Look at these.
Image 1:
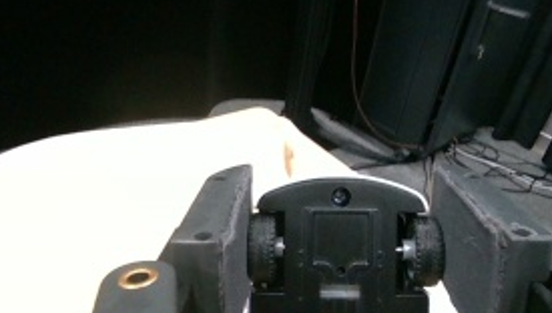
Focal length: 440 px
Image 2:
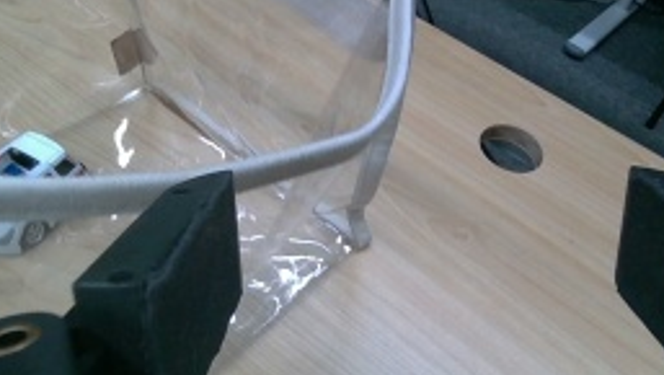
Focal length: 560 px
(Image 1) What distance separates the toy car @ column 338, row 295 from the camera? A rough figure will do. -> Around 0.1 metres.
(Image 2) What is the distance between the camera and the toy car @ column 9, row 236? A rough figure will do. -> Somewhere near 0.3 metres.
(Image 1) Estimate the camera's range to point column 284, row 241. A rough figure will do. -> Somewhere near 0.1 metres.
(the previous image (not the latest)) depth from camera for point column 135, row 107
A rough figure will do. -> It's 1.5 metres away.
